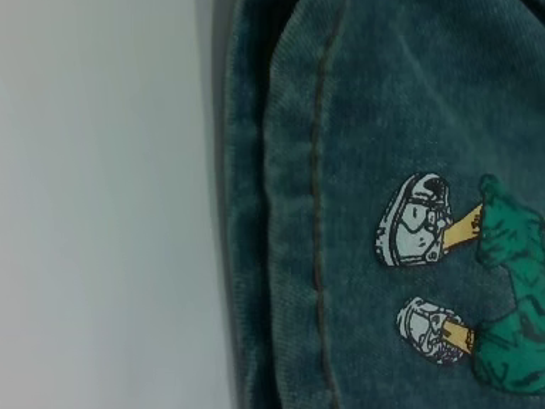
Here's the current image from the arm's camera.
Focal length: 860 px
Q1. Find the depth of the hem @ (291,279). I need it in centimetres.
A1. 18.2 cm

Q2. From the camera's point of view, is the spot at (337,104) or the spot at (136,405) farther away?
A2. The spot at (337,104)

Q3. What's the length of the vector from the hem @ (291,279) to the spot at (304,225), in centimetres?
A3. 1.2 cm

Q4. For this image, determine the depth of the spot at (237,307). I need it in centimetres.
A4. 17.8 cm

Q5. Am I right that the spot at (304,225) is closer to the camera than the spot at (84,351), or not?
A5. No

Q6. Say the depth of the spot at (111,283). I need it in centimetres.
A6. 16.2 cm

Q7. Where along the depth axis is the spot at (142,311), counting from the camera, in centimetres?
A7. 16.5 cm

